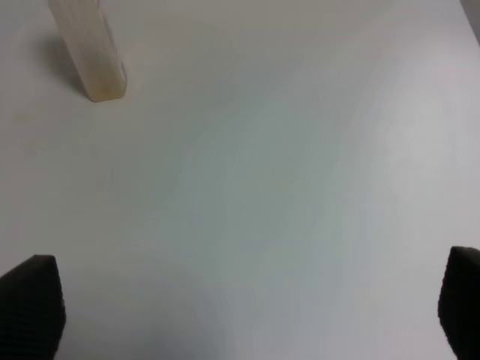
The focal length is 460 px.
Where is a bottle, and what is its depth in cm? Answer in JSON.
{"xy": [94, 52], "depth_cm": 41.9}
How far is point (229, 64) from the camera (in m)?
0.515
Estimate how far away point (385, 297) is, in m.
0.366
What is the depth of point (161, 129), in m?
0.458
